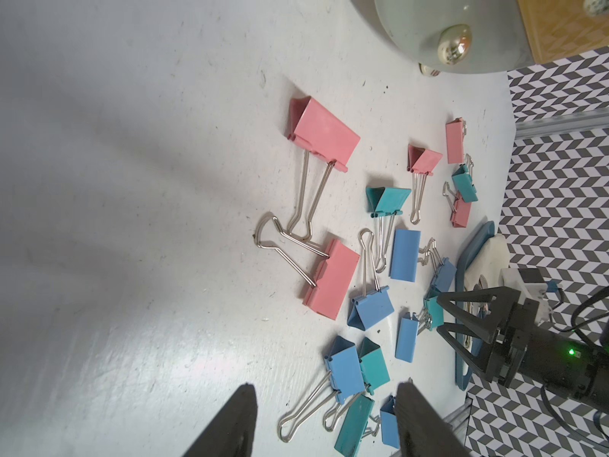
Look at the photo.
Compare the depth of the spot at pixel column 15, row 18 and the spot at pixel column 254, row 262. Which is farther?

the spot at pixel column 254, row 262

Compare the depth of the spot at pixel column 22, row 439 and the spot at pixel column 261, row 144. Which is farther?

the spot at pixel column 261, row 144

Compare the depth of the spot at pixel column 256, row 377 and the spot at pixel column 363, row 291. Which is farther?

the spot at pixel column 363, row 291

